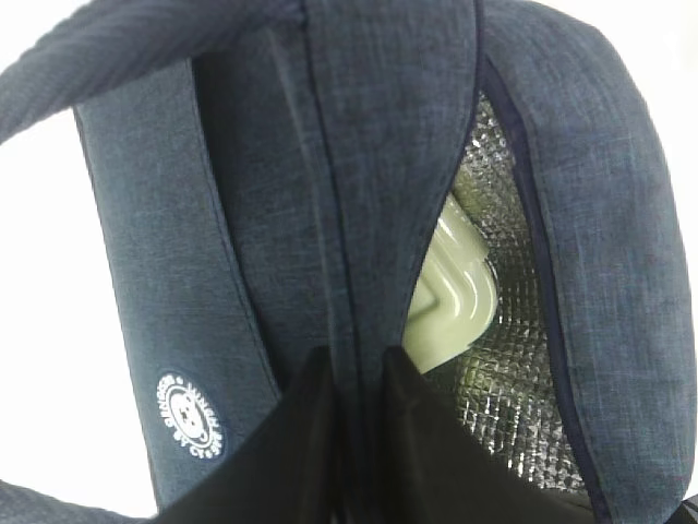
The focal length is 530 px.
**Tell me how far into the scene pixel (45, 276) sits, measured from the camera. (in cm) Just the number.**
30.9

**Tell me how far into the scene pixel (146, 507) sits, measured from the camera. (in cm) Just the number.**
33.5

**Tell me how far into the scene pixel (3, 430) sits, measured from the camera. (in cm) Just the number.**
31.3

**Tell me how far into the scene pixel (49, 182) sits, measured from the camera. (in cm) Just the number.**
30.2

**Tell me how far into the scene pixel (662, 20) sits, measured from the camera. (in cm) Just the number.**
33.5

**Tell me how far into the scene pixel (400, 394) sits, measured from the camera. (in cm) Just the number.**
9.5

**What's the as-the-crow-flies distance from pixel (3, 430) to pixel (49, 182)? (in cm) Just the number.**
14.6

